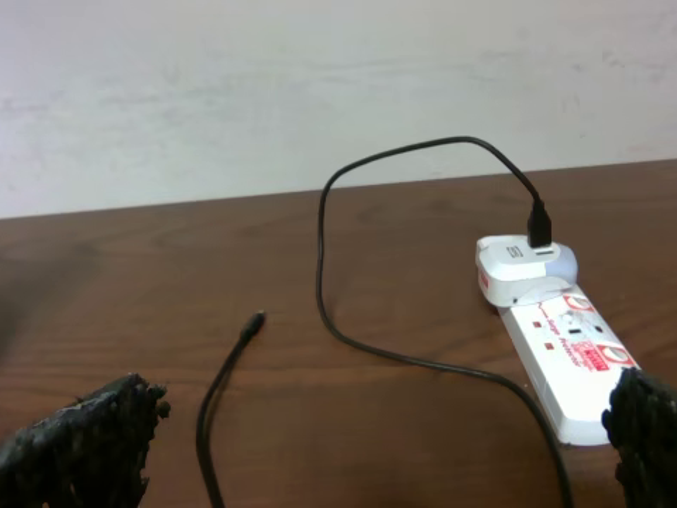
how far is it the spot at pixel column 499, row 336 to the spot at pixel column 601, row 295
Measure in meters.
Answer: 0.104m
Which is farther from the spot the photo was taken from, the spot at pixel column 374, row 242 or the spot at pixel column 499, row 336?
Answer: the spot at pixel column 374, row 242
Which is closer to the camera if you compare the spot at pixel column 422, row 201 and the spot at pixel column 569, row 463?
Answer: the spot at pixel column 569, row 463
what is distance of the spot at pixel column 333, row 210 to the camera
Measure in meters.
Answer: 0.564m
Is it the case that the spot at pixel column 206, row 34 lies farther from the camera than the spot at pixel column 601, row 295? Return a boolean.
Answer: true
